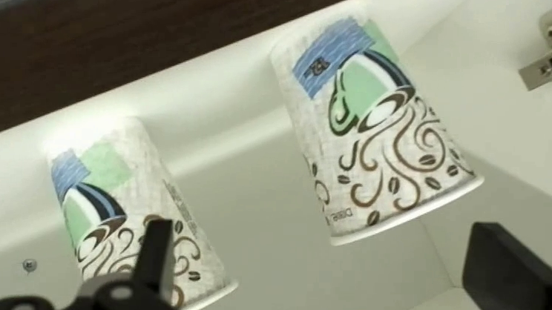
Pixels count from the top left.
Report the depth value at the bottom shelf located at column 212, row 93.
34 cm.

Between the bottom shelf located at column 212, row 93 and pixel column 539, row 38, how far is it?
21 cm.

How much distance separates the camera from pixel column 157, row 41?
26 cm.

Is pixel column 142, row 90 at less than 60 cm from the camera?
Yes.

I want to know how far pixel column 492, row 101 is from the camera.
43 cm.

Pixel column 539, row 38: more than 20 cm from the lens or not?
Yes.

